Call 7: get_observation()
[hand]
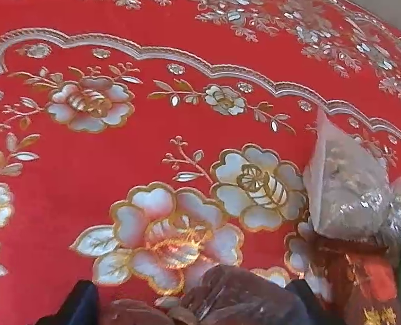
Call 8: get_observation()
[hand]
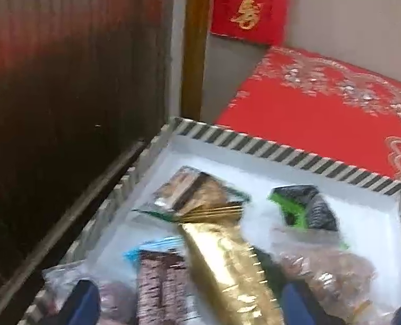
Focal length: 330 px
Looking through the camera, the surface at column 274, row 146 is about 28 centimetres away.
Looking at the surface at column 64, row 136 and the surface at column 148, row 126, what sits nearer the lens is the surface at column 64, row 136.
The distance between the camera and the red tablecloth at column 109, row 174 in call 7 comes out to 15 centimetres.
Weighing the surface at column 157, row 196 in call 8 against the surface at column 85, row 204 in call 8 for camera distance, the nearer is the surface at column 157, row 196 in call 8.
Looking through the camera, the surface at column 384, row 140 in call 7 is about 25 centimetres away.
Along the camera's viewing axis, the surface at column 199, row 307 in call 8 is 16 centimetres out.
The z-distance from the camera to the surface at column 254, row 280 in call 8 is 17 centimetres.
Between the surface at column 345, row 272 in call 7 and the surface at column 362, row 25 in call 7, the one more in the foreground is the surface at column 345, row 272 in call 7.
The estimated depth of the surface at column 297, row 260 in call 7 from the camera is 16 centimetres.
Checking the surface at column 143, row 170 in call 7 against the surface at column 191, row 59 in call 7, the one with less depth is the surface at column 143, row 170 in call 7.
